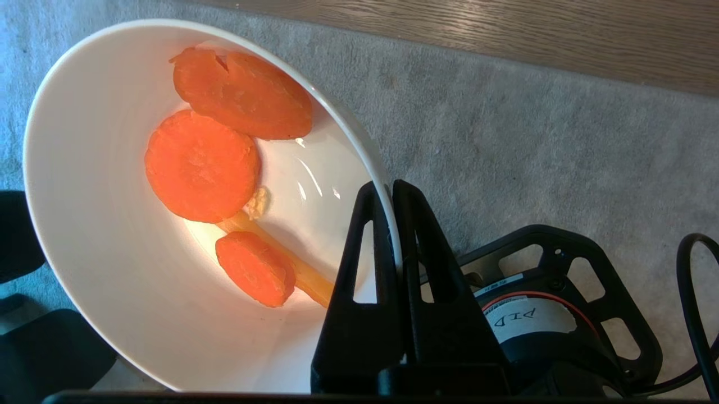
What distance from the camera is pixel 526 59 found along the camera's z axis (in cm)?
67.7

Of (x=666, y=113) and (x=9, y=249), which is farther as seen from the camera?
(x=9, y=249)

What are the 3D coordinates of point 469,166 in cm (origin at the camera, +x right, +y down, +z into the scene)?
(22.0, -7.5, 74.1)

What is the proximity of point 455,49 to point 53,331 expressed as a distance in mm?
1266

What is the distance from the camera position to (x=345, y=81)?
75.7 cm

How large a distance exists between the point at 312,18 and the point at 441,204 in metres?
0.473

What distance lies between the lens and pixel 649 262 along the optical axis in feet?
2.327

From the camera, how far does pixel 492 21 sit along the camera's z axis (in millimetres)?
676

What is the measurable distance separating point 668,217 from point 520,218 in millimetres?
266

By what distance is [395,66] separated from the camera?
28.69 inches

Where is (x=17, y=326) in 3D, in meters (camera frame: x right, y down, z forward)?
(-1.043, 0.373, 1.083)

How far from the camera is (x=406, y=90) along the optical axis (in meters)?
0.735

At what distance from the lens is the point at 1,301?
1072mm

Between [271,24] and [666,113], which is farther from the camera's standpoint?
[271,24]

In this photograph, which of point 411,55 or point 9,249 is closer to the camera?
point 411,55

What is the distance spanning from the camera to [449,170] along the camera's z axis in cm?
75.2

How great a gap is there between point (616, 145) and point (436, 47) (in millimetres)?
387
